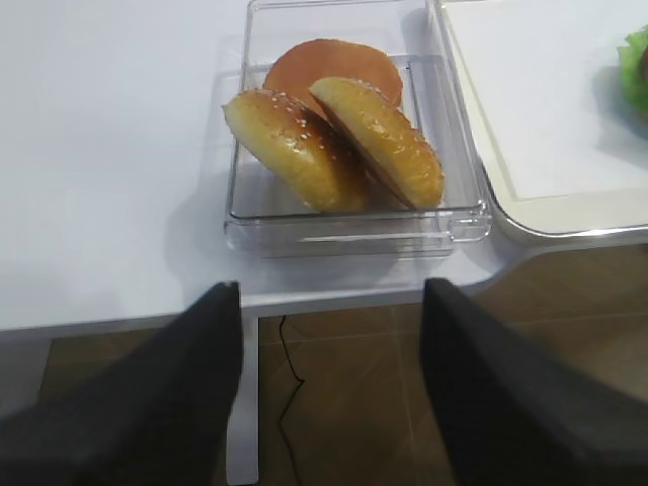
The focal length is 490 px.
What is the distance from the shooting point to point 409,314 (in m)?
1.105

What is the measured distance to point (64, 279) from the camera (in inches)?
11.73

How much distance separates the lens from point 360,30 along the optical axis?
40.0cm

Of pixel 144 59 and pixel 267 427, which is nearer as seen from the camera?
pixel 144 59

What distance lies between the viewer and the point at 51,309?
0.949 feet

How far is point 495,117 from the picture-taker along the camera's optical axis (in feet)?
1.122

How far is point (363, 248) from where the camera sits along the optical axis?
0.936 feet

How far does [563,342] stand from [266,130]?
103.2 cm

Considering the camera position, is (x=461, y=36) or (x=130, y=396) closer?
(x=130, y=396)

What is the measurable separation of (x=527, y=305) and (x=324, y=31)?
0.903 meters

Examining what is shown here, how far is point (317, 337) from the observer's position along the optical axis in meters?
1.093

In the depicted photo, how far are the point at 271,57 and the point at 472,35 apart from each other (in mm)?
157

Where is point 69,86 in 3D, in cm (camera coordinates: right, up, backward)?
(-19.8, 10.3, -38.7)

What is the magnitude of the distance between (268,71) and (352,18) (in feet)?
0.307

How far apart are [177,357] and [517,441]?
0.171ft

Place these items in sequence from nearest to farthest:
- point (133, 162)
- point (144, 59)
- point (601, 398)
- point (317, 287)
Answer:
point (601, 398) → point (317, 287) → point (133, 162) → point (144, 59)

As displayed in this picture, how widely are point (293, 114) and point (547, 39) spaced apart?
0.813ft

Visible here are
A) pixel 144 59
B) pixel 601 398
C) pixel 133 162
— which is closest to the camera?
pixel 601 398

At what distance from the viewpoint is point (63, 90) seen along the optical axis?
1.261 ft

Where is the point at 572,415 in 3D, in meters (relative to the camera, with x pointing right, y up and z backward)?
(0.030, -0.024, -0.062)

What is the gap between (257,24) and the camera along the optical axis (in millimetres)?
398

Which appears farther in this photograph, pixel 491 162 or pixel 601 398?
pixel 491 162

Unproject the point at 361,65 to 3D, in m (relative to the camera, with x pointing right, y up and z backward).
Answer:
(0.025, 0.105, -0.336)
